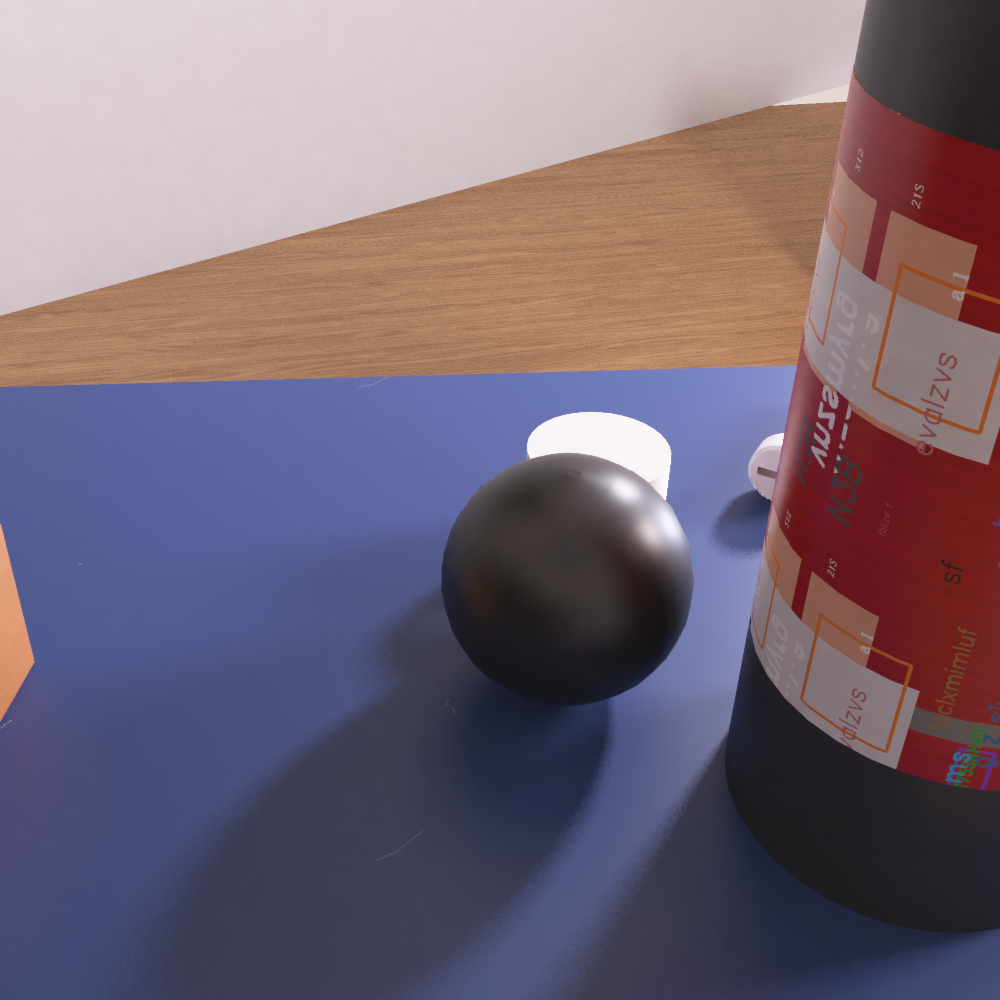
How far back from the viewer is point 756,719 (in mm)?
250

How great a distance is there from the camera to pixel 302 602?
31.8cm

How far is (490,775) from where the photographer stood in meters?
0.272

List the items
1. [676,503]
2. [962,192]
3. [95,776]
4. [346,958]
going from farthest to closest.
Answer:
[676,503], [95,776], [346,958], [962,192]

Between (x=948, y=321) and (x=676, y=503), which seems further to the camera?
(x=676, y=503)

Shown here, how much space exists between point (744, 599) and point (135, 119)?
3.517m

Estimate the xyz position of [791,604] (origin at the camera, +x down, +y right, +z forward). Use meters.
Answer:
(0.019, 0.053, 0.229)

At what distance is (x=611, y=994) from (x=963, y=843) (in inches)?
2.74

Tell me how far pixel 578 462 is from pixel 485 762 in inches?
2.71

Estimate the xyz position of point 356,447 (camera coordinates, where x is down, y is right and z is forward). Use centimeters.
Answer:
(-1.6, -4.3, 37.8)

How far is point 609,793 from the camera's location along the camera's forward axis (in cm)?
26.9

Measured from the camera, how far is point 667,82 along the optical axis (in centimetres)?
480.5

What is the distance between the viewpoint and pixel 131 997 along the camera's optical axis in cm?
22.6

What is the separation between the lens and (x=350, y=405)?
398 mm

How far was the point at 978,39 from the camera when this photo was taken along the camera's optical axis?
16.1 cm

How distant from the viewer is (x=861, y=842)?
236 mm

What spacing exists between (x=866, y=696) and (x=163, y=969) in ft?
0.449

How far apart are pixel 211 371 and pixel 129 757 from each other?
122.18 inches

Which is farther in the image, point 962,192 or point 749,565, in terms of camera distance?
point 749,565

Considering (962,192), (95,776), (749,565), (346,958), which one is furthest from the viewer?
(749,565)

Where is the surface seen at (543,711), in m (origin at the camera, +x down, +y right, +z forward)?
(0.049, 0.010, 0.289)

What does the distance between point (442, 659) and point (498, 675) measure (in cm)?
3.4
